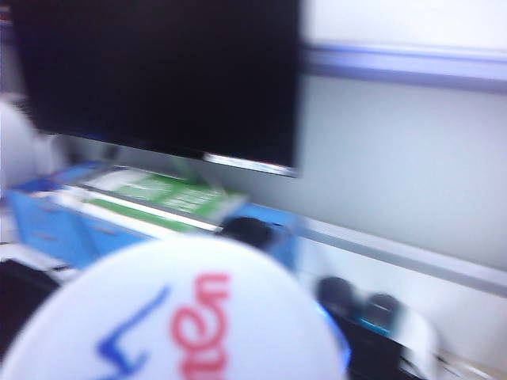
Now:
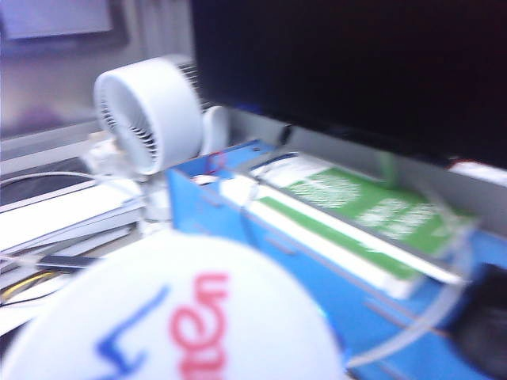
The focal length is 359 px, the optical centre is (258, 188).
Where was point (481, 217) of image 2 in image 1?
[247, 194]
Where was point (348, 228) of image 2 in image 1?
[155, 210]
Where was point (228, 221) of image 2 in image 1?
[66, 223]
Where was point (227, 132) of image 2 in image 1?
[68, 157]
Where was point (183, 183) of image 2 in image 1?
[25, 201]
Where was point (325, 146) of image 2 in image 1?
[146, 159]
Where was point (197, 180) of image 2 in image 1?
[38, 196]
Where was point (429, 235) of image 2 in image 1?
[211, 207]
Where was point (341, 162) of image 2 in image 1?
[160, 170]
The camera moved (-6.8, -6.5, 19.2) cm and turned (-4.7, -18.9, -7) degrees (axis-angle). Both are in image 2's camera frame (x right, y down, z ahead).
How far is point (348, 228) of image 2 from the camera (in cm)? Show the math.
In image 1: (155, 210)
Lens distortion: small
With the camera's turn undone = (155, 210) rotated by (4.7, 18.9, 7) degrees = (276, 175)
Shift in x = 276 - 348 = -72 px
Pixels from centre = 276 - 258 = 18 px
Depth = (focal length × move right - pixels from centre × move ahead) / shift = (359 × (-6.8) - 18 × 19.2) / (-72) = (-2441.2 - 345.6) / (-72) = -2786.8 / (-72) = 38.7 cm
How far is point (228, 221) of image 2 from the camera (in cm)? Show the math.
In image 1: (66, 223)
Lens distortion: small
With the camera's turn undone = (66, 223) rotated by (4.7, 18.9, 7) degrees = (199, 177)
Shift in y = 177 - 221 = -44 px
Pixels from centre = 177 - 188 = -11 px
Depth = (focal length × move down - pixels from centre × move ahead) / shift = (359 × (-6.5) - (-11) × 19.2) / (-44) = (-2333.5 - (-211.2)) / (-44) = -2122.3 / (-44) = 48.2 cm
